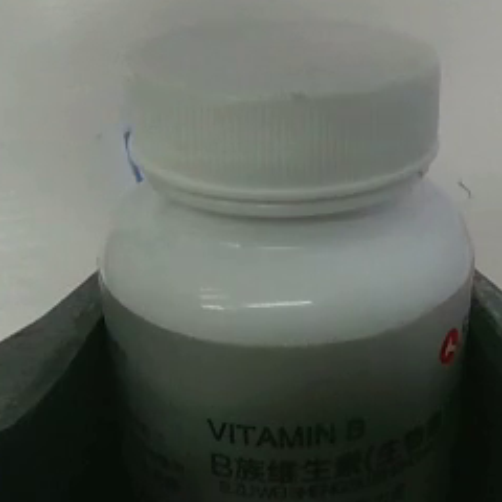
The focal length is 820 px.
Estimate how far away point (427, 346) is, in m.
0.10
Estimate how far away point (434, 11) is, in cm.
36.7
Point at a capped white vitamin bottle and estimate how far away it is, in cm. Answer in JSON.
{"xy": [293, 360], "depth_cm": 9.0}
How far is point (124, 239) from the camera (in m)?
0.10
